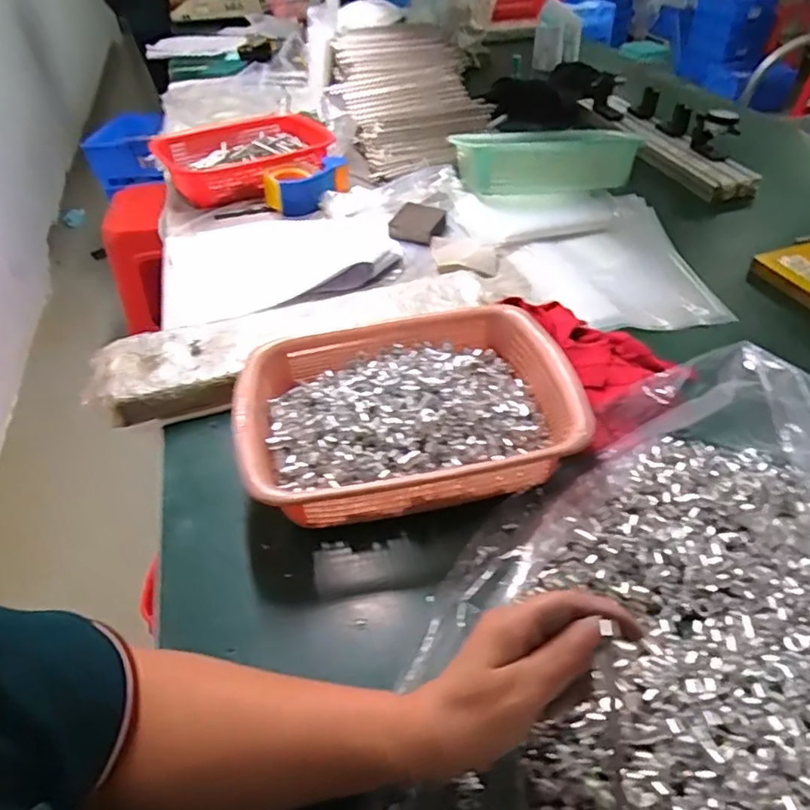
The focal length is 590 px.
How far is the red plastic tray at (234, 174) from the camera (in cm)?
104.6
